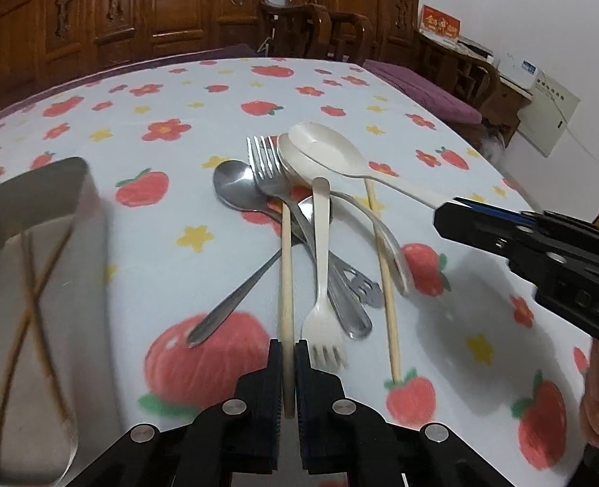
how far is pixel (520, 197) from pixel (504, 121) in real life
about 135 centimetres
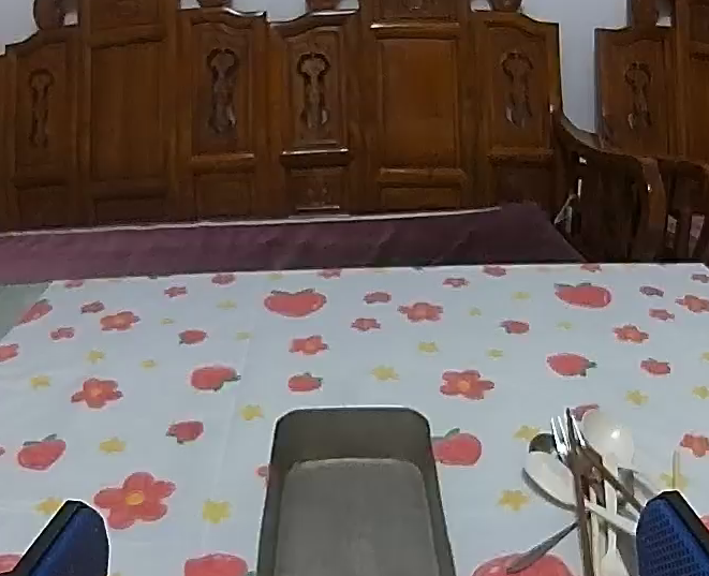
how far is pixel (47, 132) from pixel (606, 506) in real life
about 155 centimetres
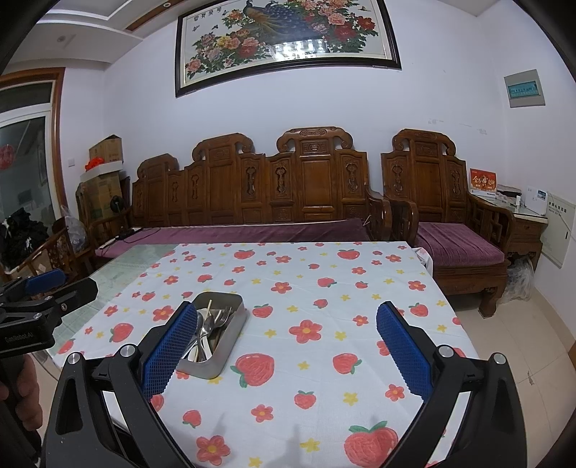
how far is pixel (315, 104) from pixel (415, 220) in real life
about 105 centimetres
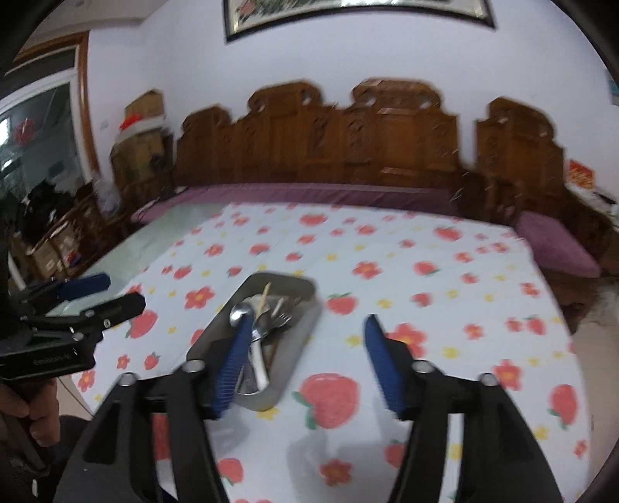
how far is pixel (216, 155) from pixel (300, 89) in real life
about 79 centimetres
